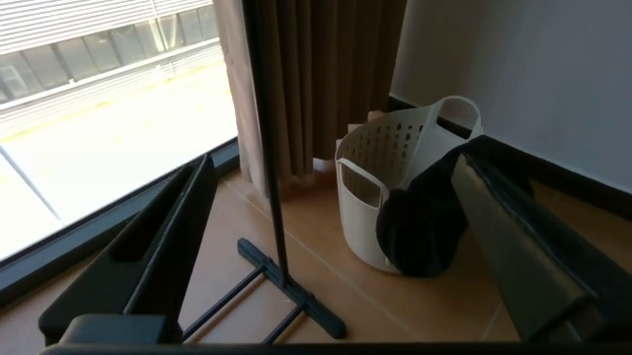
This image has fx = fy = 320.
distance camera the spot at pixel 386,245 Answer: 74.2 centimetres
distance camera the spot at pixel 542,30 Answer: 103.4 centimetres
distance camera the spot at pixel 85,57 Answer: 88.0 centimetres
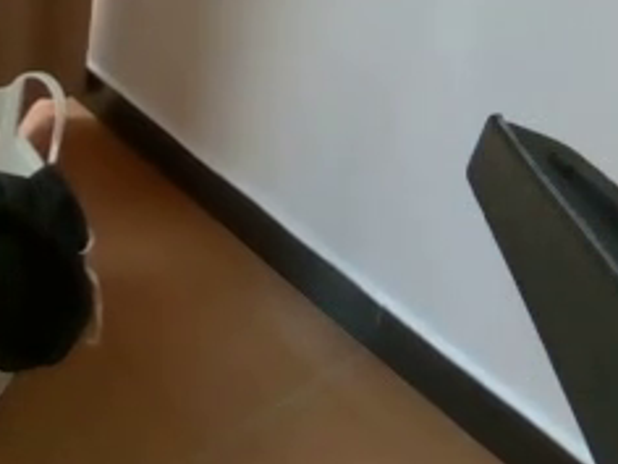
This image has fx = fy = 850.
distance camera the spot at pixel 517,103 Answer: 109.8 centimetres
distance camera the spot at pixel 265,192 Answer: 147.5 centimetres
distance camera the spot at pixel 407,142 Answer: 124.2 centimetres
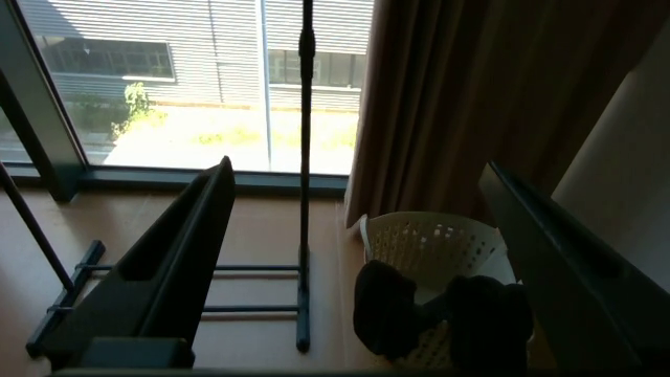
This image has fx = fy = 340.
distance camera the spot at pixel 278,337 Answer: 104.3 centimetres
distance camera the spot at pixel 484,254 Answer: 96.6 centimetres
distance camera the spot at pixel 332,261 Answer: 129.5 centimetres
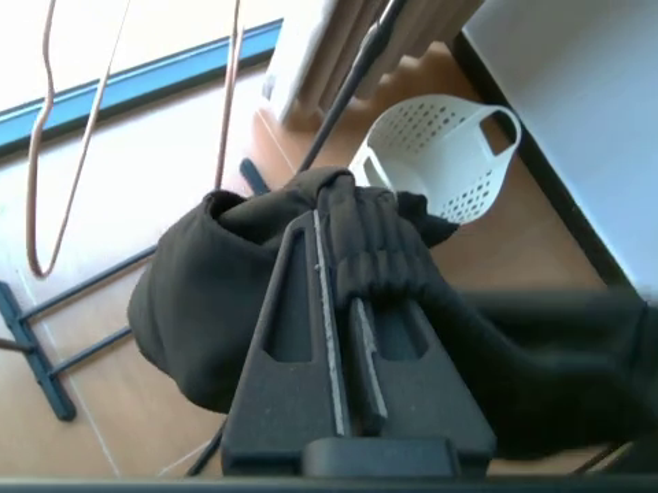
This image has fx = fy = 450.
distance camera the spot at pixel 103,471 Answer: 110.2 centimetres
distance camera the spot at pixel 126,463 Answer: 113.5 centimetres
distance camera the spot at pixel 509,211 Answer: 158.6 centimetres
